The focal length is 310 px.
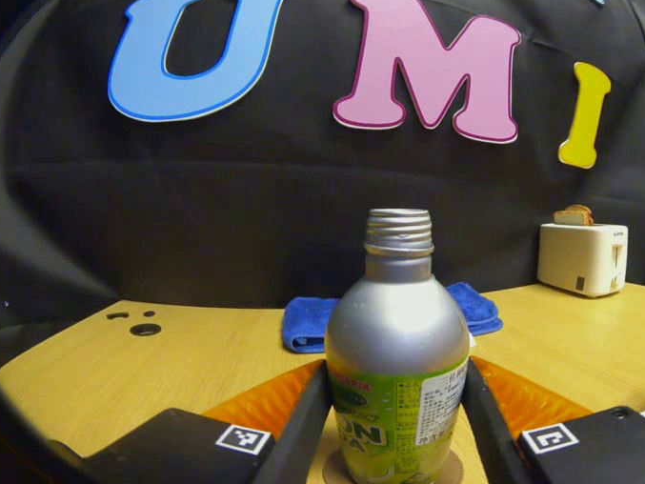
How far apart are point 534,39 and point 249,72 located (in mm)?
563

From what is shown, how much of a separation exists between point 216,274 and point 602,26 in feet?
3.640

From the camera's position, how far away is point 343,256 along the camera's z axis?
0.470m

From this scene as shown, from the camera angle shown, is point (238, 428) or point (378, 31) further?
point (378, 31)

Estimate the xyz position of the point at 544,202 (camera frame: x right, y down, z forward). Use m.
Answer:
(0.419, -0.083, 0.464)

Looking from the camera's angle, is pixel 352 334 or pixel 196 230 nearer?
pixel 352 334

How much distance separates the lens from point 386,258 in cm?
10.2

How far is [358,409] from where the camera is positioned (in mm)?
104

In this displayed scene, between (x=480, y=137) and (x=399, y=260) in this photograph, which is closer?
(x=399, y=260)

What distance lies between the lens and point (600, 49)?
1.139 ft

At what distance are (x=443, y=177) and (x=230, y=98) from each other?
36.2cm

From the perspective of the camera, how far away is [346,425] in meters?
0.114

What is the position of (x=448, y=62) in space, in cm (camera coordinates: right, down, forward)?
(18.5, -33.2, 38.1)

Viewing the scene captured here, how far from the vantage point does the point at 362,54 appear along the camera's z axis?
380 millimetres

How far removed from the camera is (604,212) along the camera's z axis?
468 millimetres

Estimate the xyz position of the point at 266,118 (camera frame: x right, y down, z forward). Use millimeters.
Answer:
(-91, -199, 409)

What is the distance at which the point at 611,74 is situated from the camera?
36.8 centimetres

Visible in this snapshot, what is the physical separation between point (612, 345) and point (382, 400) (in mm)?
370

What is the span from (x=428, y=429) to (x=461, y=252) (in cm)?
44.2

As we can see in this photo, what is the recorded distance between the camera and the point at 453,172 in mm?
442

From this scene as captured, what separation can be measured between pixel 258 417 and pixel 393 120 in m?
0.440
